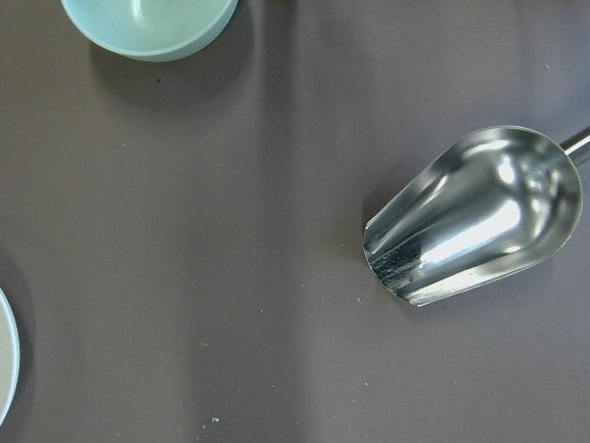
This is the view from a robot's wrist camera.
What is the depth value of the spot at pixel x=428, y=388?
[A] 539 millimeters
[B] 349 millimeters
B
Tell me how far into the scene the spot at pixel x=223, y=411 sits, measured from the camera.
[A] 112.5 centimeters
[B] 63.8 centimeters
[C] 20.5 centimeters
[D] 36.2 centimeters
D
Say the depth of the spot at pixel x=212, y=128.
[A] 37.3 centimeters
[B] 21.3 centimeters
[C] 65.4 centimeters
A
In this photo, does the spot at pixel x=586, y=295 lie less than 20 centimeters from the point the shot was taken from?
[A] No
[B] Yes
A
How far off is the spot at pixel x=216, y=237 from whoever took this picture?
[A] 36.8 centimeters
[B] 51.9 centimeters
A
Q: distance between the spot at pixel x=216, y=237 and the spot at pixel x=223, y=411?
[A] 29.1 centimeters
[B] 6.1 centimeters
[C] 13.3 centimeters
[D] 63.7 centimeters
C
